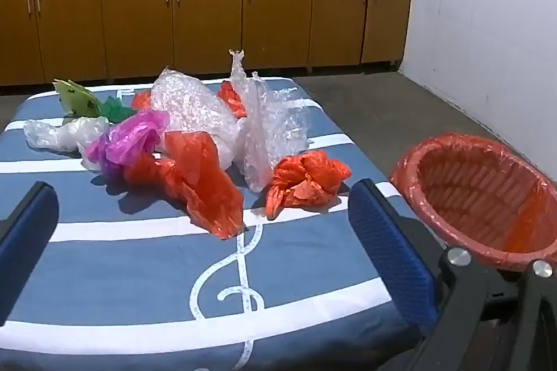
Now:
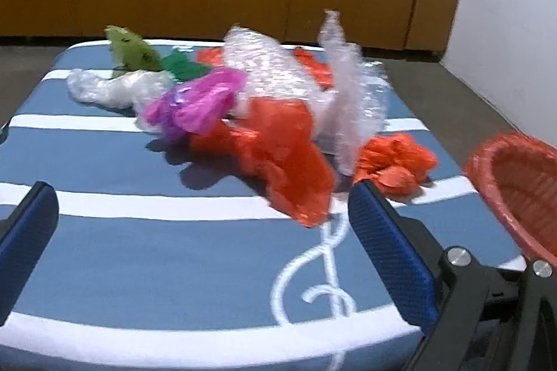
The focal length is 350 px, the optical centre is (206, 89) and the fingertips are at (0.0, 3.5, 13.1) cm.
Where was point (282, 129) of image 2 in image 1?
[191, 157]
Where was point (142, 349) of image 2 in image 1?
[88, 341]
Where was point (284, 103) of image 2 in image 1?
[191, 136]
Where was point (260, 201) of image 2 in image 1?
[185, 220]
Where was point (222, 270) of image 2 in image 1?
[149, 277]
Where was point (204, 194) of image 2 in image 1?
[138, 217]
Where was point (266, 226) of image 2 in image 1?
[188, 240]
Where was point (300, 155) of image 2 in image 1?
[209, 179]
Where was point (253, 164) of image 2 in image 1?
[175, 189]
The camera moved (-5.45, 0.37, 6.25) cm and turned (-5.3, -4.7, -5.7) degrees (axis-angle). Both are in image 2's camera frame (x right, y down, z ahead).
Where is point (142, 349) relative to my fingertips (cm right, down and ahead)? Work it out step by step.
In image 1: (88, 341)
Lens distortion: too large to triangulate
Estimated depth ≈ 17.3 cm
Right of the camera ≈ -4.0 cm
Down from the camera ≈ 16.5 cm
From the fingertips = (right, down, depth) - fingertips = (-4.0, 16.5, 17.3) - (0.0, 3.5, 13.1) = (-4.0, 13.0, 4.2) cm
Between the fingers? no
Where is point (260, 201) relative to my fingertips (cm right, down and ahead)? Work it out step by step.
In image 1: (185, 220)
Lens distortion: too large to triangulate
Estimated depth ≈ 30.3 cm
Right of the camera ≈ 5.0 cm
Down from the camera ≈ 10.2 cm
From the fingertips = (right, down, depth) - fingertips = (5.0, 10.2, 30.3) - (0.0, 3.5, 13.1) = (5.0, 6.7, 17.2) cm
Between the fingers? no
